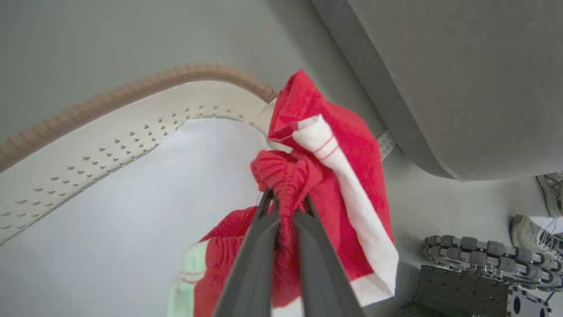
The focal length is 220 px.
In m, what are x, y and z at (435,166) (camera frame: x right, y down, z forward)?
(0.259, -0.003, 0.356)

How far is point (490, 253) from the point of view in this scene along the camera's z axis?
0.291 meters

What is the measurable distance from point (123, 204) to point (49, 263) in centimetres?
7.5

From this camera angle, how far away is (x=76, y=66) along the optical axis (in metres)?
0.214

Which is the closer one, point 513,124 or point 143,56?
point 143,56

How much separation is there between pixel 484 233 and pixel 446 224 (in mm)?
195

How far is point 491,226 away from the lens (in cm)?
58.3

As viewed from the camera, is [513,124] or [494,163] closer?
[513,124]

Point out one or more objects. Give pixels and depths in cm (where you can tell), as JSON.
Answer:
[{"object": "red garment", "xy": [352, 145]}, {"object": "basket", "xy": [110, 145], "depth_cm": 18.6}]

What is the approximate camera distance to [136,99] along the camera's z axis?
159mm

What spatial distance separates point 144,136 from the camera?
8.20 inches

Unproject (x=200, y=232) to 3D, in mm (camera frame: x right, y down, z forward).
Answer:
(-91, 71, 238)

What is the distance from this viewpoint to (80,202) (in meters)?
0.196

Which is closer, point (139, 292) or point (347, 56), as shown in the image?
point (139, 292)

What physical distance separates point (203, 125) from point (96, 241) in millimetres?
154

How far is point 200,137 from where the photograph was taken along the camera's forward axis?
0.244 meters

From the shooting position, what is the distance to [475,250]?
30.8cm

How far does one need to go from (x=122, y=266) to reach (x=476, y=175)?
483mm
